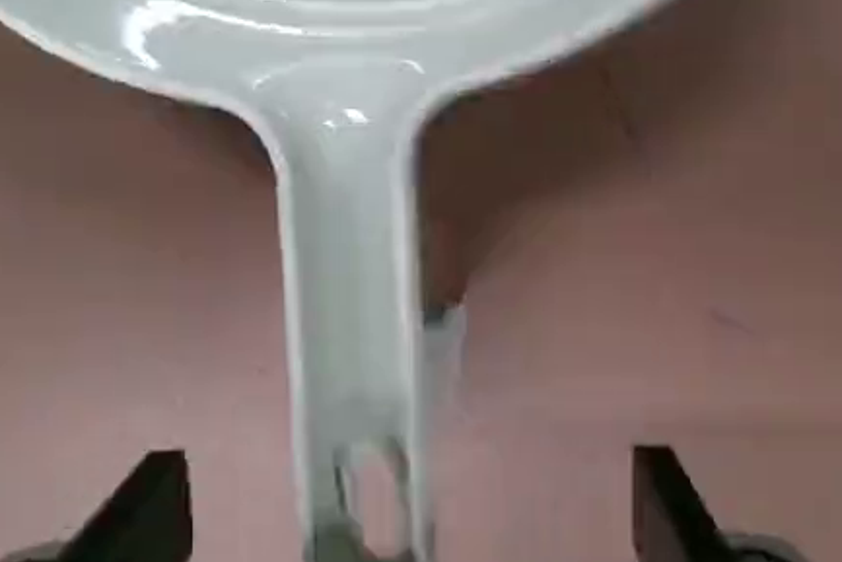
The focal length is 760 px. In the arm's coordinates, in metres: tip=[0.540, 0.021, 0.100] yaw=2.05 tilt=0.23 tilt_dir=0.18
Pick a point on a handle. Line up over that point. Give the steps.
Handle: pixel (343, 123)
Where the gripper would land: (454, 263)
Offset right in the picture ≈ -0.023 m
Offset up in the picture ≈ 0.057 m
Picture right, in the arm's axes = (cos(yaw), sin(yaw)) = (cos(2.05), sin(2.05)) = (-0.461, 0.887)
Picture up, in the arm's axes = (-sin(yaw), cos(yaw)) = (-0.887, -0.461)
Move = offset right × picture right + offset up × picture up = -0.023 × (-0.461, 0.887) + 0.057 × (-0.887, -0.461) = (-0.040, -0.047) m
Target = tip + move = (0.540, 0.021) + (-0.040, -0.047) = (0.500, -0.026) m
Distance to move = √((-0.040)² + (-0.047)²) = 0.062 m
Lined up before moving (within 0.02 m)? 0.062 ≥ 0.02, so no
